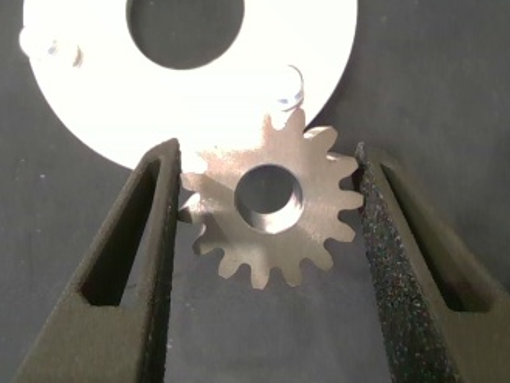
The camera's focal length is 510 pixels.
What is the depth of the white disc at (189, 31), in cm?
20.9
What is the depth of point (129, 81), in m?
0.207
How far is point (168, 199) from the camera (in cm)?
9.5
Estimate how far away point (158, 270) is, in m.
0.083
